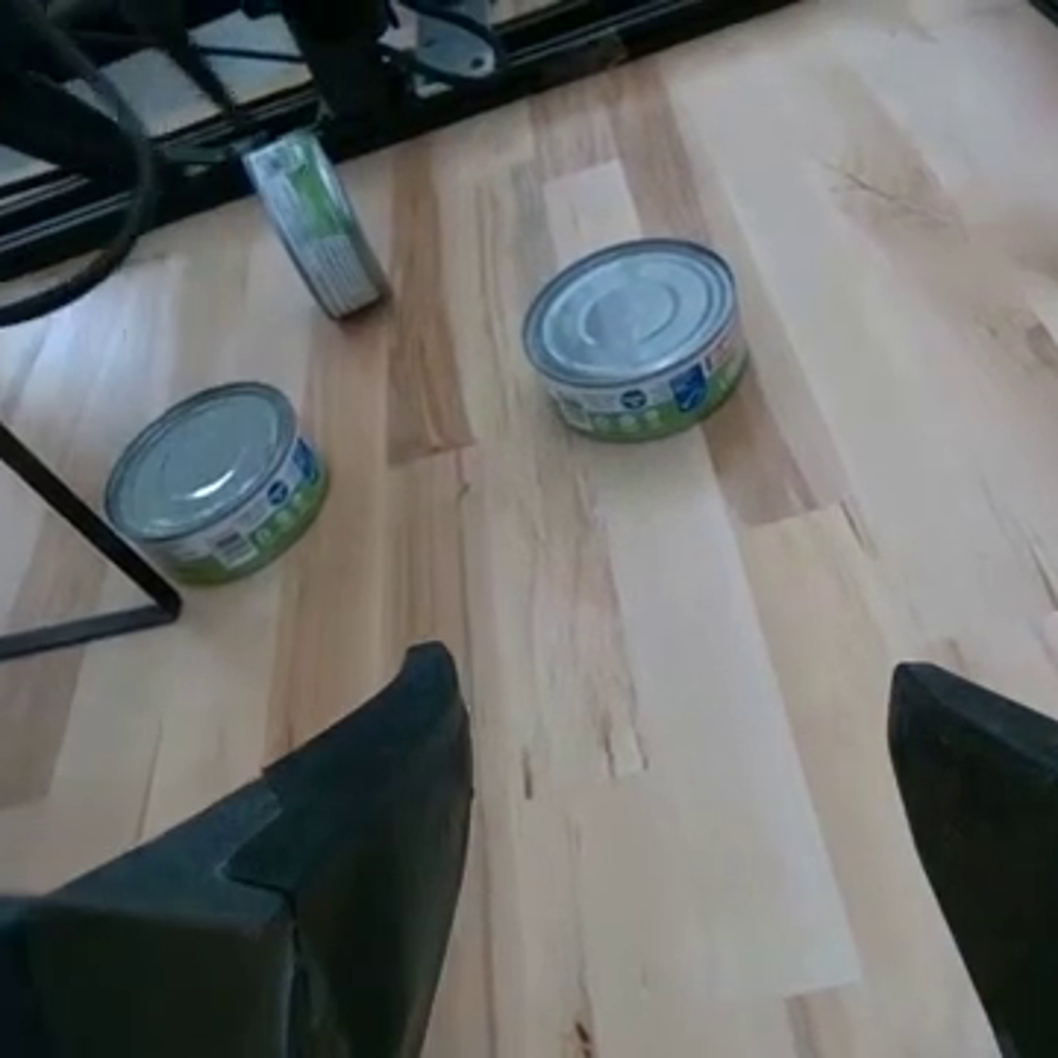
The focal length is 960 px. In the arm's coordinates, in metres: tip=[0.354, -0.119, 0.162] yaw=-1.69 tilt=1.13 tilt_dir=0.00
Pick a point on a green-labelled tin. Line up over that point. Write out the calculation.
Green-labelled tin: pixel (218, 474)
Spot straight below the gripper: below the picture
Offset right in the picture ≈ -0.200 m
Offset up in the picture ≈ 0.216 m
Picture right, in the arm's axes = (cos(yaw), sin(yaw)) = (cos(-1.69), sin(-1.69)) = (-0.119, -0.993)
Picture up, in the arm's axes = (-sin(yaw), cos(yaw)) = (0.993, -0.119)
Move = offset right * picture right + offset up * picture up = -0.200 * (-0.119, -0.993) + 0.216 * (0.993, -0.119) = (0.238, 0.173) m
New position = tip + move = (0.354, -0.119) + (0.238, 0.173) = (0.592, 0.054) m
Distance to move = sqrt(0.238^2 + 0.173^2) = 0.294 m
Lined up to begin with (within 0.02 m)? 0.294 >= 0.02, so no
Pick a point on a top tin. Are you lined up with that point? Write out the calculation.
Top tin: pixel (636, 310)
Spot straight below the gripper: below the picture
Offset right in the picture ≈ -0.027 m
Offset up in the picture ≈ 0.257 m
Picture right, in the arm's axes = (cos(yaw), sin(yaw)) = (cos(-1.69), sin(-1.69)) = (-0.119, -0.993)
Picture up, in the arm's axes = (-sin(yaw), cos(yaw)) = (0.993, -0.119)
Move = offset right * picture right + offset up * picture up = -0.027 * (-0.119, -0.993) + 0.257 * (0.993, -0.119) = (0.258, -0.004) m
New position = tip + move = (0.354, -0.119) + (0.258, -0.004) = (0.612, -0.123) m
Distance to move = sqrt(0.258^2 + (-0.004)^2) = 0.258 m
Lined up (within 0.02 m)? 0.258 >= 0.02, so no
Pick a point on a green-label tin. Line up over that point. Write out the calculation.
Green-label tin: pixel (289, 171)
Spot straight below the gripper: below the picture
Offset right in the picture ≈ -0.179 m
Offset up in the picture ≈ 0.362 m
Picture right, in the arm's axes = (cos(yaw), sin(yaw)) = (cos(-1.69), sin(-1.69)) = (-0.119, -0.993)
Picture up, in the arm's axes = (-sin(yaw), cos(yaw)) = (0.993, -0.119)
Move = offset right * picture right + offset up * picture up = -0.179 * (-0.119, -0.993) + 0.362 * (0.993, -0.119) = (0.381, 0.135) m
New position = tip + move = (0.354, -0.119) + (0.381, 0.135) = (0.735, 0.016) m
Distance to move = sqrt(0.381^2 + 0.135^2) = 0.404 m
Lined up to begin with (within 0.02 m)? 0.404 >= 0.02, so no
